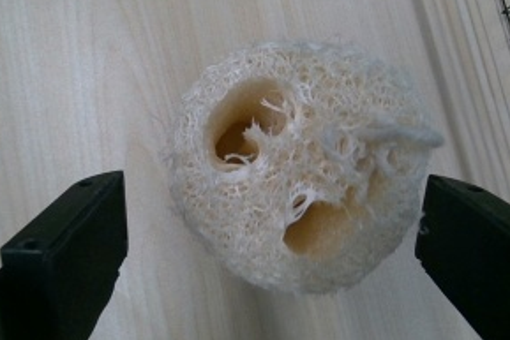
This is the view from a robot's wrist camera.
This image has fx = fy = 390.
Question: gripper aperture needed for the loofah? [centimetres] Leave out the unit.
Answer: 6.0

